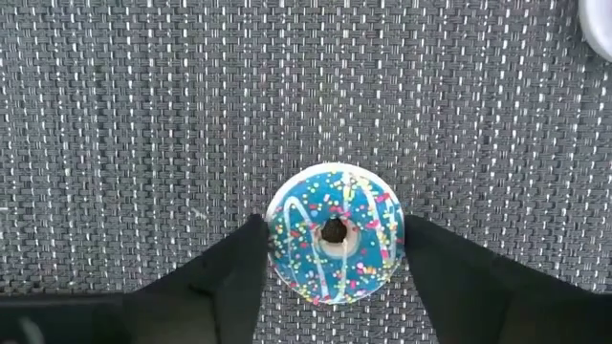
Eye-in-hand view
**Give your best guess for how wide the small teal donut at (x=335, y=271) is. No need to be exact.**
The small teal donut at (x=335, y=271): about 4 centimetres.

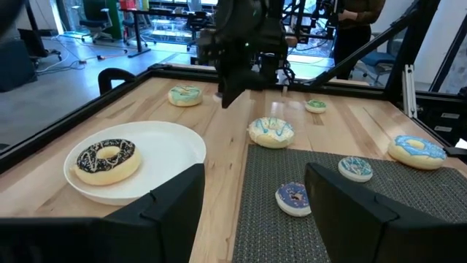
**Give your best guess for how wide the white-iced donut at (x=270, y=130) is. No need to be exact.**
The white-iced donut at (x=270, y=130): about 8 centimetres.

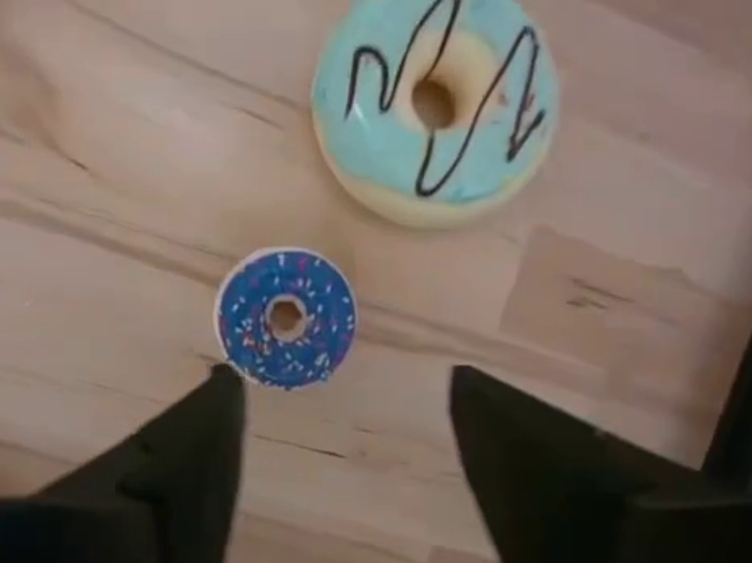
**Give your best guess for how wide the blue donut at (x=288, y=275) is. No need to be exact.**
The blue donut at (x=288, y=275): about 5 centimetres.

